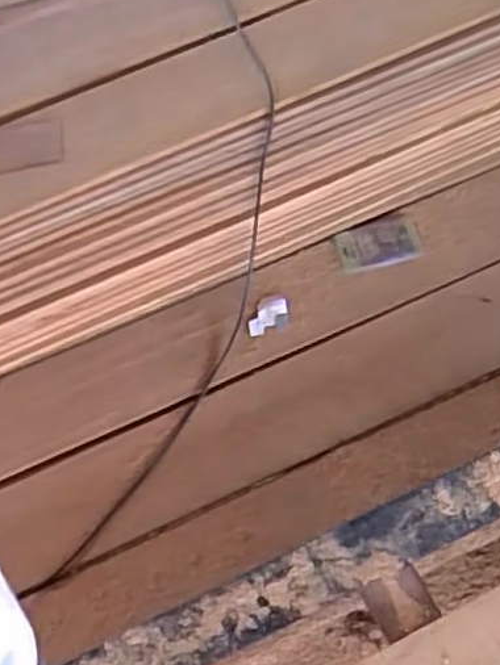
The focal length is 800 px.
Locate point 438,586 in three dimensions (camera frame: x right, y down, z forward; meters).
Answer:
(0.501, 0.676, 2.074)

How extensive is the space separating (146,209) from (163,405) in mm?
351

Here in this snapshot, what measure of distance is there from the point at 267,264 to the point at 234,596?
0.676 metres

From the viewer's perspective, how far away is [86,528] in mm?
1362

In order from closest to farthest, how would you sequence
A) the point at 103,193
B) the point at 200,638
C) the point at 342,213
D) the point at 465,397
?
the point at 200,638 < the point at 103,193 < the point at 465,397 < the point at 342,213

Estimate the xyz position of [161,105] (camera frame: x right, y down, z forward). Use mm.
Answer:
(-150, -380, 1376)

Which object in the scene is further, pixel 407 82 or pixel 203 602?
pixel 407 82

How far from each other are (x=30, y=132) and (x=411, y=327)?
76.1 centimetres

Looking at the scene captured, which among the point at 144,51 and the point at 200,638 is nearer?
the point at 200,638

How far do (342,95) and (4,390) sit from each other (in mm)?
802

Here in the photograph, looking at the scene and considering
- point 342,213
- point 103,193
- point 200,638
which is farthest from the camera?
point 342,213

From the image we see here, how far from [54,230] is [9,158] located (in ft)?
0.490

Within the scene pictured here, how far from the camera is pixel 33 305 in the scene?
1.427m

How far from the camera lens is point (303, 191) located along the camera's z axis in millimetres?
1497

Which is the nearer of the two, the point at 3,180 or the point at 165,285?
the point at 3,180

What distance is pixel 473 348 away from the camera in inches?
58.03

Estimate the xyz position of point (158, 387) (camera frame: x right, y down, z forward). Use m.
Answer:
(-0.169, 0.102, 1.470)

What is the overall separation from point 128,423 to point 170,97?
57.1cm

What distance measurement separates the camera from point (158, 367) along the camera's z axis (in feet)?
4.895

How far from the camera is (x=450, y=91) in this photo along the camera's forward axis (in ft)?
4.870

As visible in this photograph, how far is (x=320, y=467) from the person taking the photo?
4.533 feet

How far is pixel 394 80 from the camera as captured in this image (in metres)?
1.407

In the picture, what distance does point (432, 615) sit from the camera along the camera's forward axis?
1.150m
